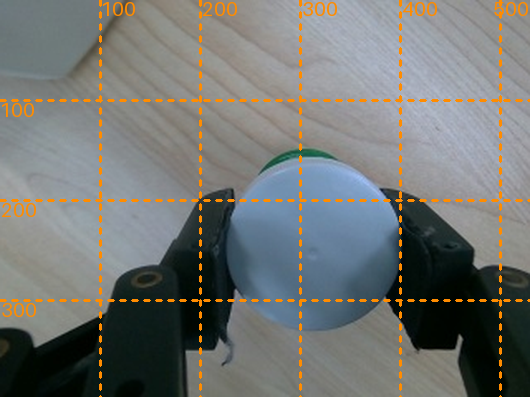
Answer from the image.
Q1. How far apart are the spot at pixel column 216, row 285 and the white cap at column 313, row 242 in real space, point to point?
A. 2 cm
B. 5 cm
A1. A

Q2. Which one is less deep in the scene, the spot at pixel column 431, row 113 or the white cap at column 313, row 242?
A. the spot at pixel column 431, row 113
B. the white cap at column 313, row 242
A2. B

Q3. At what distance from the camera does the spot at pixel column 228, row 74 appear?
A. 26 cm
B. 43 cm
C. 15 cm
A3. C

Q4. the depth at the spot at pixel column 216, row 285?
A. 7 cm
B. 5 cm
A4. A

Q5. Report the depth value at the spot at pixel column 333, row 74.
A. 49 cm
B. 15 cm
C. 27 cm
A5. B

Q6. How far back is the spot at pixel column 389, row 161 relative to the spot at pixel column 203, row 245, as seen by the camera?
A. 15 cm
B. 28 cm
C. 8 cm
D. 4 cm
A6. C

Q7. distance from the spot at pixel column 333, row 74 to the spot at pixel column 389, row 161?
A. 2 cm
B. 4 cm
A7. B

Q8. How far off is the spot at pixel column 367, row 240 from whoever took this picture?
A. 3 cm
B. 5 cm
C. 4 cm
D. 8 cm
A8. D

